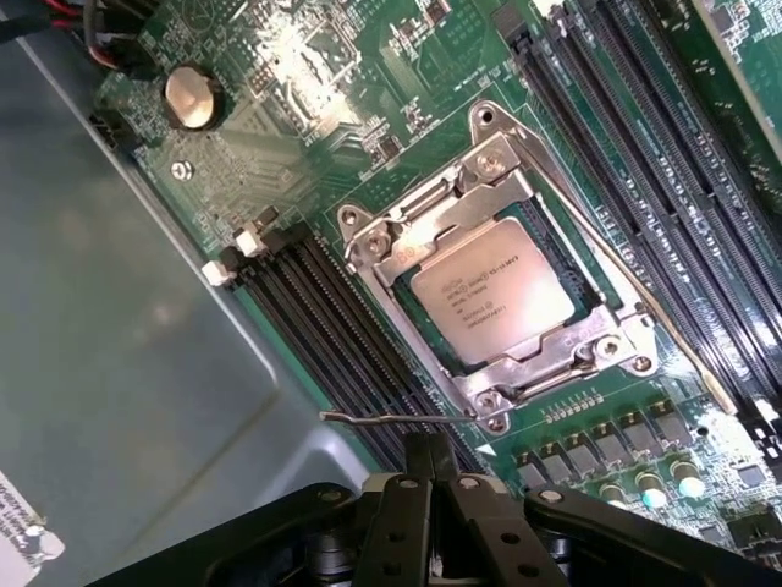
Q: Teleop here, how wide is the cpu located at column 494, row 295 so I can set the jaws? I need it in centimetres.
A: 4.3 centimetres
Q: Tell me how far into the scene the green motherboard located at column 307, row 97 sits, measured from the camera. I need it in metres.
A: 0.160 metres
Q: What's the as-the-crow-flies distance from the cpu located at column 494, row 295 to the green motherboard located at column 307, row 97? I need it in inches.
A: 3.6 inches
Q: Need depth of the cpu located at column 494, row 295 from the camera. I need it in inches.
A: 6.2 inches
